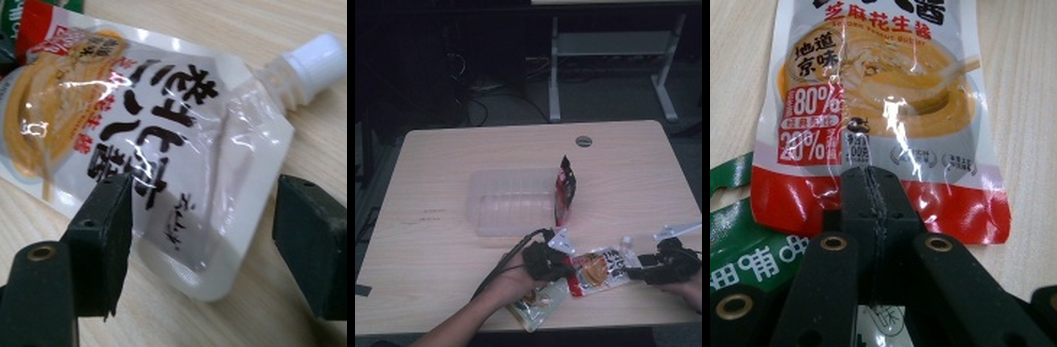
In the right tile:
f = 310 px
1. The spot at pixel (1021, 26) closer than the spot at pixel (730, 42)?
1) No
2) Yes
1
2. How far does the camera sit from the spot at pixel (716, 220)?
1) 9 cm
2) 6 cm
1
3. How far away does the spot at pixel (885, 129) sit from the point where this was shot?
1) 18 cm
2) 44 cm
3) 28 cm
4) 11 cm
4
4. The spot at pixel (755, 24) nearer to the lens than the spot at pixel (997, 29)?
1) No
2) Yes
2
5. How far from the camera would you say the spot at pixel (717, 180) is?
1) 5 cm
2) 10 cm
2
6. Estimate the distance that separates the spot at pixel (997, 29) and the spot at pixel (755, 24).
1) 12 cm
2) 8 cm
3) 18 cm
1
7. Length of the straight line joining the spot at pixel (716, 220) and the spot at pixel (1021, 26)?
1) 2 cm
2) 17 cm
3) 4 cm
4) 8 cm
2
